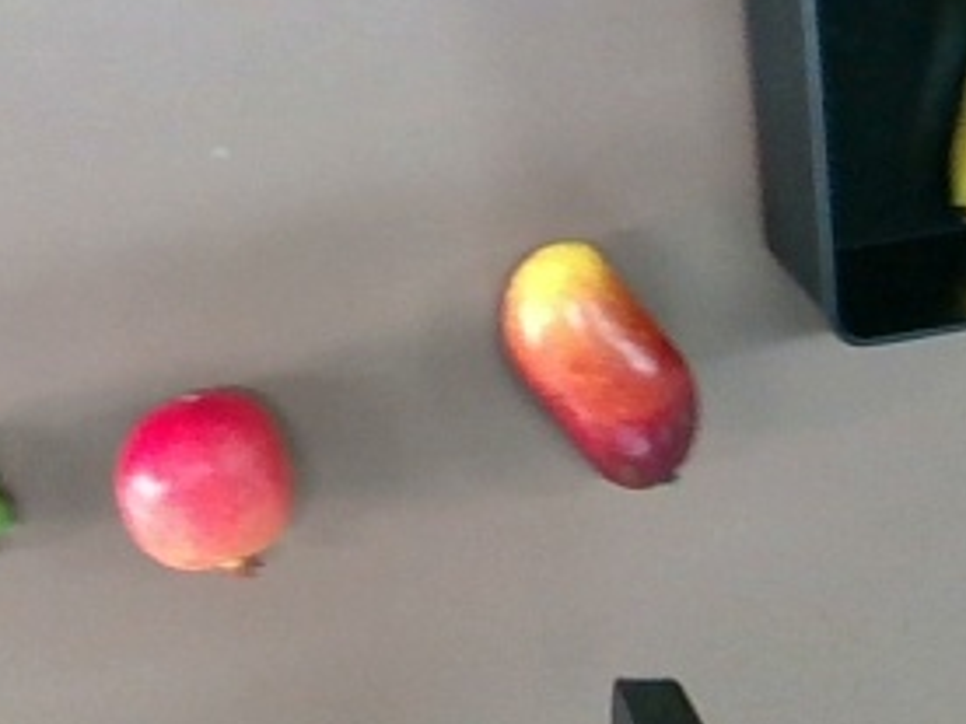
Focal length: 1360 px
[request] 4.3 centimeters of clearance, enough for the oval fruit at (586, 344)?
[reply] no
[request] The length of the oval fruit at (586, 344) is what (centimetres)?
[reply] 11.2 centimeters
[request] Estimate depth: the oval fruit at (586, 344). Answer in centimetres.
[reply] 59.3 centimeters
